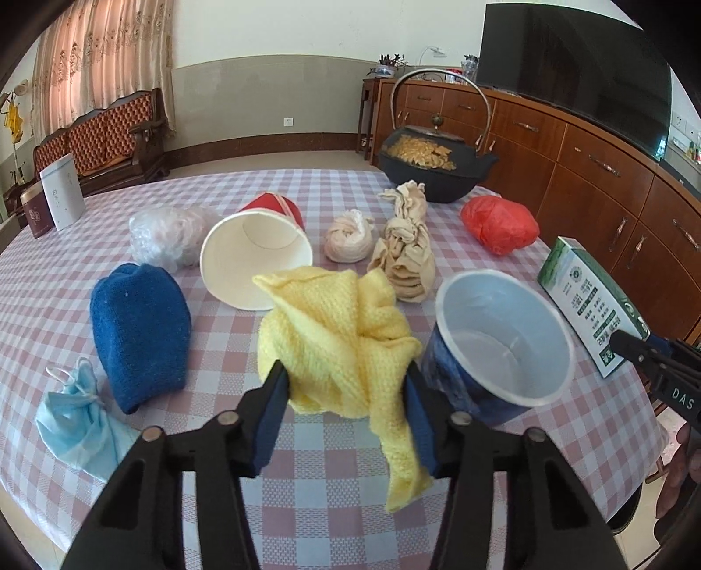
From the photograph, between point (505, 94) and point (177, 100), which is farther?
point (177, 100)

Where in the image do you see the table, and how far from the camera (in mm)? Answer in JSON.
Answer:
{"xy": [307, 504], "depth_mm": 91}

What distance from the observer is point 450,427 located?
71mm

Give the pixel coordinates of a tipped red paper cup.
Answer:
(259, 259)

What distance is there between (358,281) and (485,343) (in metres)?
0.104

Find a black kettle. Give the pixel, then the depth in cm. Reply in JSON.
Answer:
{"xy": [434, 162], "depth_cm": 27.6}

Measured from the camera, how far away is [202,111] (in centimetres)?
165.0

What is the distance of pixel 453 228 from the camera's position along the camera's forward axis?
282 millimetres

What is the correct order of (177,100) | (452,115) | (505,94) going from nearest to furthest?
(505,94) → (452,115) → (177,100)

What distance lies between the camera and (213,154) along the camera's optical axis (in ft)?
6.429

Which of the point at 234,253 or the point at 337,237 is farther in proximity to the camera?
the point at 337,237

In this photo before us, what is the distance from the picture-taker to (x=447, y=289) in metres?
0.124

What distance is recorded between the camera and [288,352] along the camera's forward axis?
0.340 ft

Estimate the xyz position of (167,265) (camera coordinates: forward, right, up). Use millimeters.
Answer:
(182, -141, 27)

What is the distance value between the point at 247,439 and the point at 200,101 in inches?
101.46

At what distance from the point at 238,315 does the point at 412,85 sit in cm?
179.5

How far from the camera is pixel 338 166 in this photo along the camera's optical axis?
1.922 metres

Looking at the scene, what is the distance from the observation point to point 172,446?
6.1 cm

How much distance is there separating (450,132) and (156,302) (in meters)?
1.471

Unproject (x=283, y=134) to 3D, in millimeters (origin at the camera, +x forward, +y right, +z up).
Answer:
(2060, -534, 1485)

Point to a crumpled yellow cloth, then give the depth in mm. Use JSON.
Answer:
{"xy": [338, 338], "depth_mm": 101}

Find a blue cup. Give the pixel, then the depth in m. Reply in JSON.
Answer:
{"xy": [500, 342], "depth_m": 0.160}
